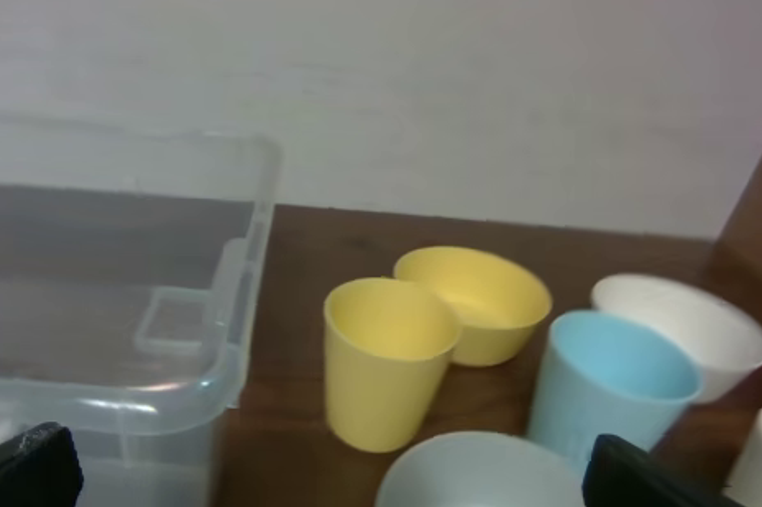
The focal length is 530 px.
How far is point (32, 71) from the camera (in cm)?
52.0
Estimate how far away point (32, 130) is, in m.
0.353
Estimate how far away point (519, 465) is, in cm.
27.0
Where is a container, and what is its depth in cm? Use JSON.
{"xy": [35, 250], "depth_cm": 39.5}
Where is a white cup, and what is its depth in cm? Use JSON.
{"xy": [706, 325], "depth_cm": 40.0}
